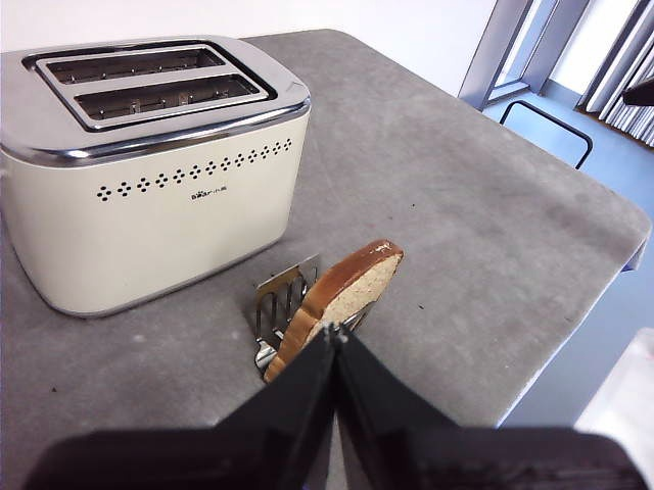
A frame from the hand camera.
[request] Robot, how far up or down in your own frame do you need to shift to line up with the toaster?
[reply] 2.1 centimetres up
[request] The bread: nearer than 10 centimetres to the end effector's fingertips? Reply YES or NO.
[reply] NO
[request] Which side would I find the toaster on relative to my fingers, left or right?
[reply] left
[request] How far must the jaws travel forward to reach the level of the toaster?
[reply] 20.8 centimetres
